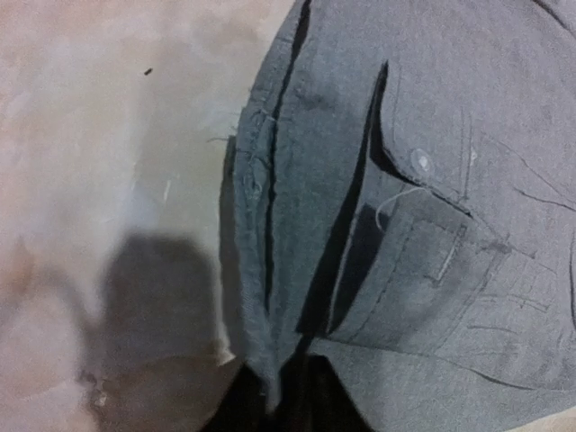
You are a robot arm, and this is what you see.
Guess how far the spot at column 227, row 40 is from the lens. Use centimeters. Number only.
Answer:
11
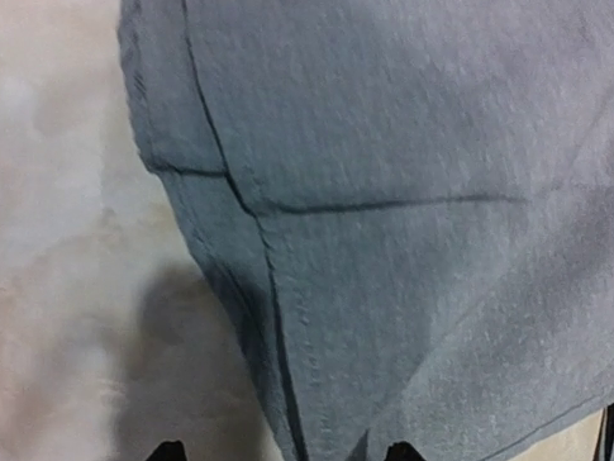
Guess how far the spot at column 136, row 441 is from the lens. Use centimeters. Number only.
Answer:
11
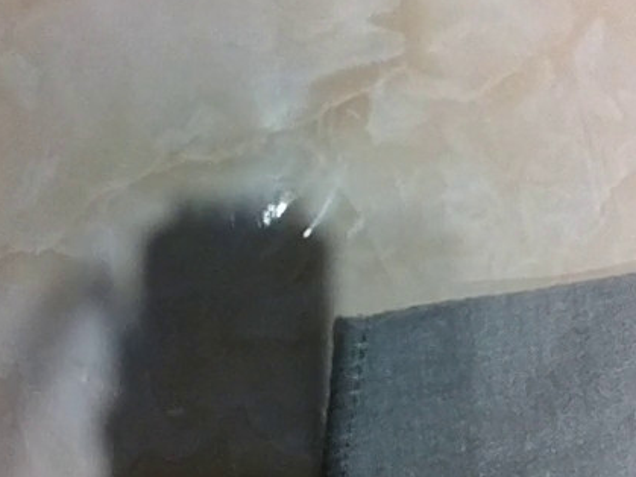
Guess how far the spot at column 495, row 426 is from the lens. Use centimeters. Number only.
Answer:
10
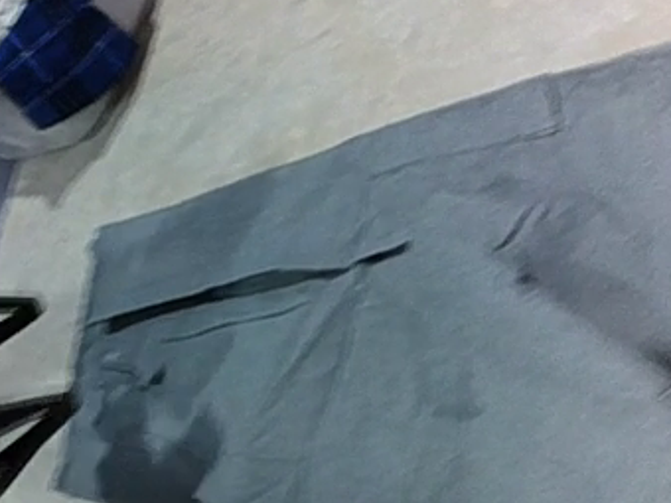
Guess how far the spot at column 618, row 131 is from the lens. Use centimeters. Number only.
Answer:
30
